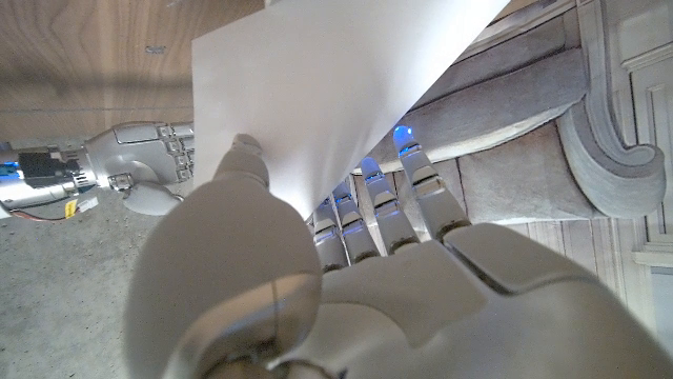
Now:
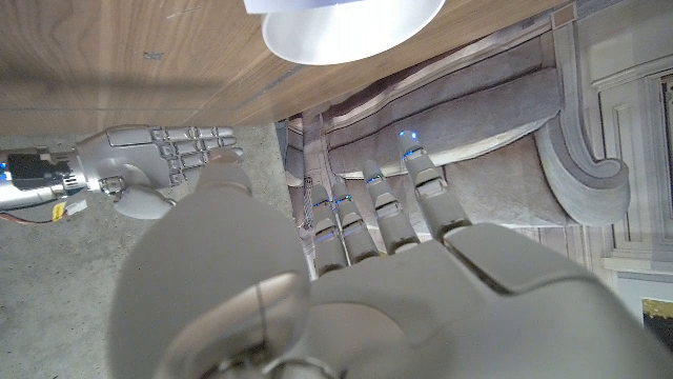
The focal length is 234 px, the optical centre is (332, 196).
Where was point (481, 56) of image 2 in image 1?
[497, 40]
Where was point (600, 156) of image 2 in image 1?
[632, 142]
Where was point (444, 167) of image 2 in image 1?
[457, 160]
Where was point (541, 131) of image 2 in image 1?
[563, 117]
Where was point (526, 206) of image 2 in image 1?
[547, 199]
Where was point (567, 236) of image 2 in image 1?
[593, 229]
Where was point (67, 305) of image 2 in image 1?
[81, 305]
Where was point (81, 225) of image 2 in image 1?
[92, 226]
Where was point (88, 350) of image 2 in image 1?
[103, 348]
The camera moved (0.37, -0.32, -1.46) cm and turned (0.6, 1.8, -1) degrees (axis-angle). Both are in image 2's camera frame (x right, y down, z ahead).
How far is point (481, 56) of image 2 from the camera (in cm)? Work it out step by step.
In image 1: (497, 40)
Lens distortion: small, but non-square pixels can throw off triangulation
Depth by eye ≈ 45.9 cm
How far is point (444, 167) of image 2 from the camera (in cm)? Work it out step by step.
In image 1: (457, 160)
Lens distortion: small
With the camera's turn undone = (457, 160) rotated by (-0.6, -1.8, 1) degrees = (448, 165)
Disparity in x = 448 - 444 = 4 px, too small to triangulate
Depth by eye ≈ 53.8 cm
